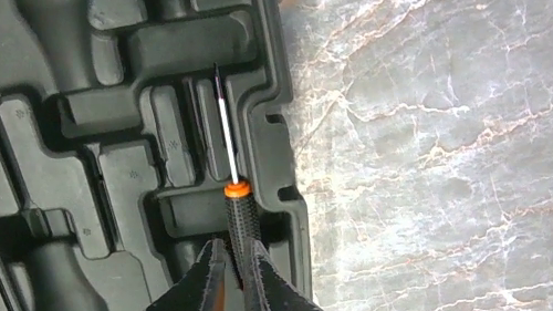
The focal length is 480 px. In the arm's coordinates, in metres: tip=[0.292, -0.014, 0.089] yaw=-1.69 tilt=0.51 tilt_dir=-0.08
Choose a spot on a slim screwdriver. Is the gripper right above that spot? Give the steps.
Slim screwdriver: pixel (239, 210)
Going straight down, the gripper lands at: (239, 189)
Gap right in the picture: about 0.000 m
Gap up in the picture: about -0.009 m
Picture right, in the arm's axes = (cos(yaw), sin(yaw)) = (cos(-1.69), sin(-1.69)) = (-0.119, -0.993)
Picture up, in the arm's axes = (-sin(yaw), cos(yaw)) = (0.993, -0.119)
Move = gap right * picture right + gap up * picture up = 0.000 * (-0.119, -0.993) + (-0.009) * (0.993, -0.119) = (-0.009, 0.001) m
New position = tip + move = (0.292, -0.014) + (-0.009, 0.001) = (0.283, -0.013) m
Length of the move = sqrt((-0.009)^2 + 0.001^2) = 0.009 m
Lined up (within 0.02 m)? 0.009 < 0.02, so yes
